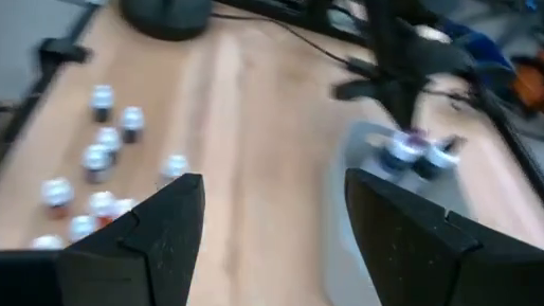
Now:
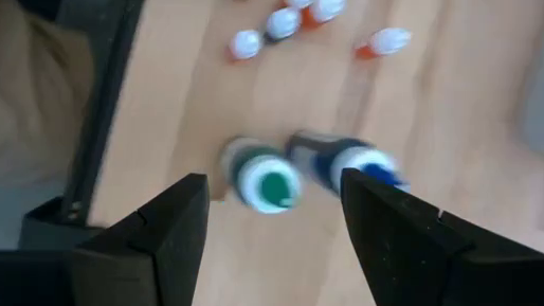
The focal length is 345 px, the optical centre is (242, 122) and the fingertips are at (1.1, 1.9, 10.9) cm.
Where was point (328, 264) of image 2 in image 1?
out of view
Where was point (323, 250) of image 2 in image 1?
out of view
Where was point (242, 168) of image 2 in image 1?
out of view
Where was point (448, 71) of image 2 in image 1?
[251, 254]
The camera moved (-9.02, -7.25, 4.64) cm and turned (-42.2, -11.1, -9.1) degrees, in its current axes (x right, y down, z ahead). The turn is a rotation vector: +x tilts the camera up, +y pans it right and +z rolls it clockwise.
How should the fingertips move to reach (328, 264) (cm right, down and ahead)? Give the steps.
Match in image 1: out of view, so can't triangulate
Depth ≈ 26.8 cm
Right of the camera = (x - centre x) * depth / focal length = (328 - 242) * 26.8 / 345 = 6.7 cm
Down from the camera = (y - centre y) * depth / focal length = (264 - 122) * 26.8 / 345 = 11.0 cm
Offset = (right, down, depth) - fingertips = (6.7, 11.0, 26.8) - (1.1, 1.9, 10.9) = (5.6, 9.1, 15.9) cm
Between the fingers? no
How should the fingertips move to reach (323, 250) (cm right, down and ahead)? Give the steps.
Match in image 1: out of view, so can't triangulate
Depth ≈ 26.6 cm
Right of the camera = (x - centre x) * depth / focal length = (323 - 242) * 26.6 / 345 = 6.2 cm
Down from the camera = (y - centre y) * depth / focal length = (250 - 122) * 26.6 / 345 = 9.9 cm
Offset = (right, down, depth) - fingertips = (6.2, 9.9, 26.6) - (1.1, 1.9, 10.9) = (5.1, 8.0, 15.7) cm
Between the fingers? no
